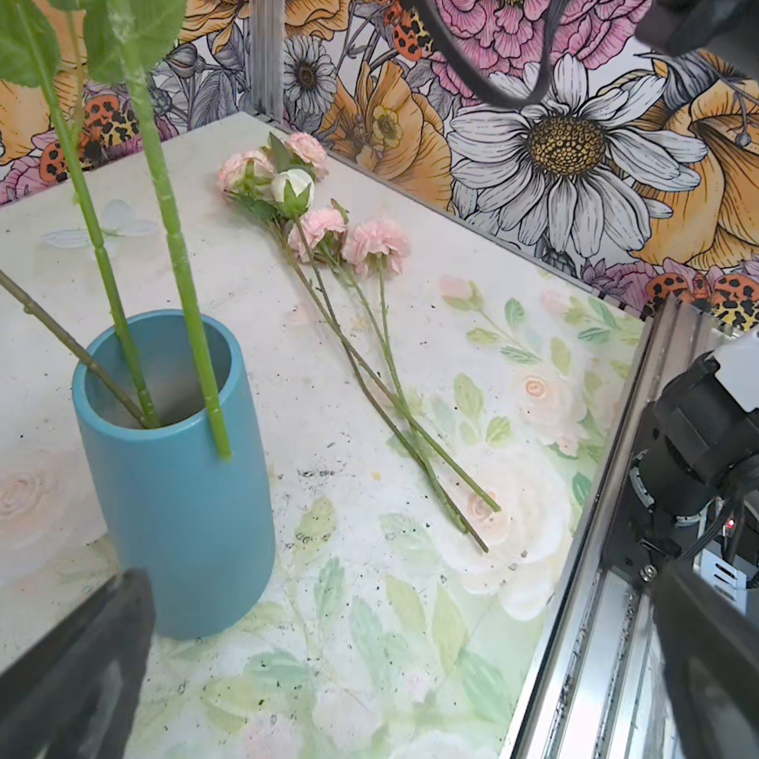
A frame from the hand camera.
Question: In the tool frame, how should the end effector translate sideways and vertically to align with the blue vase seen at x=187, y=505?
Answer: 106 mm to the left; 103 mm down

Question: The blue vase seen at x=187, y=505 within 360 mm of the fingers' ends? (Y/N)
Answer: Y

